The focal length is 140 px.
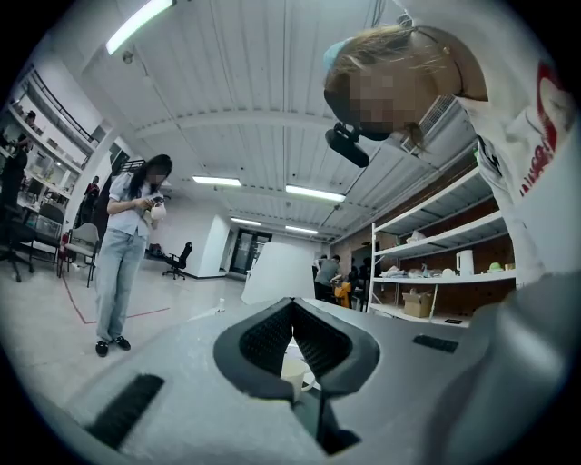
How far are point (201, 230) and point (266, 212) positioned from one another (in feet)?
8.413

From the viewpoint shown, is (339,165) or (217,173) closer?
(339,165)

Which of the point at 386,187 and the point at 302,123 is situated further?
the point at 386,187

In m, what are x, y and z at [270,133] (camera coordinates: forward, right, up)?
(2.024, -0.339, 1.653)

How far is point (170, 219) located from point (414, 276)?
7258 mm

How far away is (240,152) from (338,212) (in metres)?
3.334

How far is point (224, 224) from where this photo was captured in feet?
18.238

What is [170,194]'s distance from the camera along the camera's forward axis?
4.531 m

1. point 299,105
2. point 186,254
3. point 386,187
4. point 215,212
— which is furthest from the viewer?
point 215,212

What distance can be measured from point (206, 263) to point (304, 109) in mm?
5487

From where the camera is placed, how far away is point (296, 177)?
9.976 feet

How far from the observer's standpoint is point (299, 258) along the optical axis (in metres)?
0.368

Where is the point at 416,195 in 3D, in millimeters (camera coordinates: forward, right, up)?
(2072, 2430, 696)

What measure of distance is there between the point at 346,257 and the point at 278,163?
12.372ft

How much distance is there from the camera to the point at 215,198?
467.5cm

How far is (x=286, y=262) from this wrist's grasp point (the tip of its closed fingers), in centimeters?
23.7

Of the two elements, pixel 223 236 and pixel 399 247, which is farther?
pixel 223 236

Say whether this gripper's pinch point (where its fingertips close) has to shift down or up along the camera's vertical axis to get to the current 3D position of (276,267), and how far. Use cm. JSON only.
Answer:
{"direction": "down", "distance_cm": 3.6}

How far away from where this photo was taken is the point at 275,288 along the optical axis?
31.0 cm

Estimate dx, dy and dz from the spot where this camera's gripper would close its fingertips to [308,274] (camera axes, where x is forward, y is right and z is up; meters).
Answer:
(0.262, 0.040, -0.068)

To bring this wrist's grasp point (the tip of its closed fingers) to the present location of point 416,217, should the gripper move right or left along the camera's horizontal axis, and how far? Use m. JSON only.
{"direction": "right", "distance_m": 1.786}

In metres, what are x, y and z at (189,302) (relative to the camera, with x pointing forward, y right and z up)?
(2.200, -2.044, -1.438)

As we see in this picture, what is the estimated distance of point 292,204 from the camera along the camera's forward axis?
14.389 feet

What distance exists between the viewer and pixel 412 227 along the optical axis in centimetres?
187.0

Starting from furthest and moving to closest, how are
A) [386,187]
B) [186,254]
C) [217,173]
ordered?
[186,254], [217,173], [386,187]

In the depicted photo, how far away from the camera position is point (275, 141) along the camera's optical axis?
7.089ft

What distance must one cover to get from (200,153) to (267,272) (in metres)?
3.569
